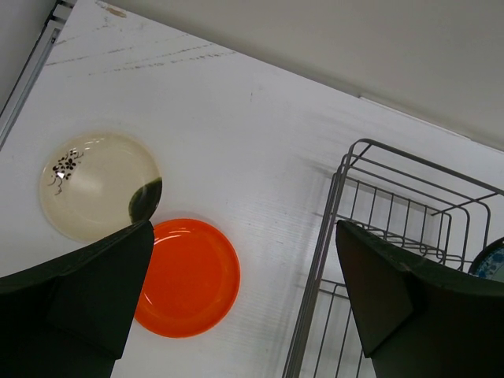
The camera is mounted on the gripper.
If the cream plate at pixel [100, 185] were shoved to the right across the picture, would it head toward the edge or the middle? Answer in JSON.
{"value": "the middle"}
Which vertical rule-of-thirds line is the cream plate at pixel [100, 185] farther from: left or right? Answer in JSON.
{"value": "right"}
